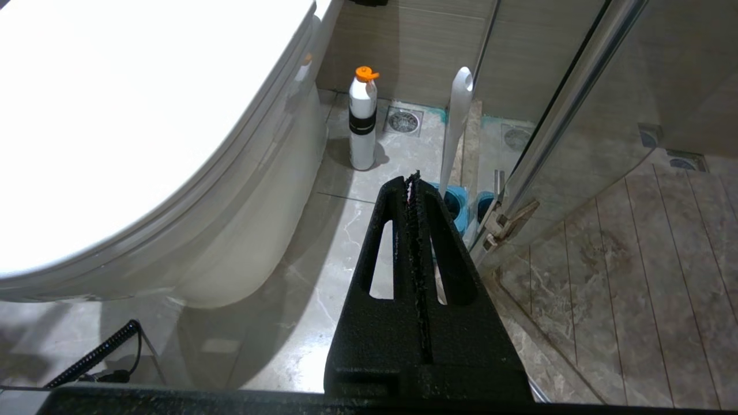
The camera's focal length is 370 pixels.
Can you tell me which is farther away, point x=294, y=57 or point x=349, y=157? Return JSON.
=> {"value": "point x=349, y=157"}
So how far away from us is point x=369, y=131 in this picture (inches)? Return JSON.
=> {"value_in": 31.6}
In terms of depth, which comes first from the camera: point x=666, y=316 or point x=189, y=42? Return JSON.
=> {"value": "point x=189, y=42"}
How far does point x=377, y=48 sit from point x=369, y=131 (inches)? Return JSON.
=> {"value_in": 10.4}
